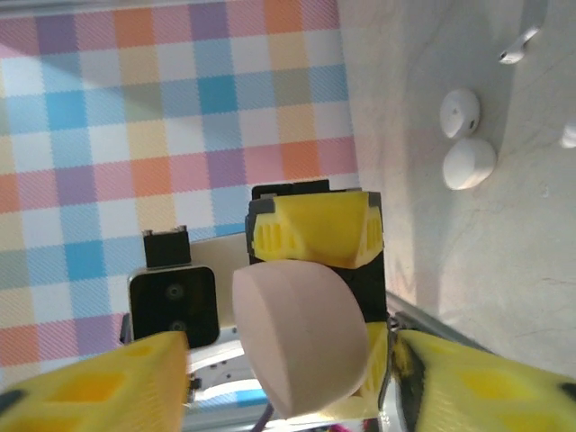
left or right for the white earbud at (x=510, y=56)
right
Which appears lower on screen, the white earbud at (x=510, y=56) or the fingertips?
the fingertips
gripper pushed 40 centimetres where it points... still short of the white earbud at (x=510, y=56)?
no
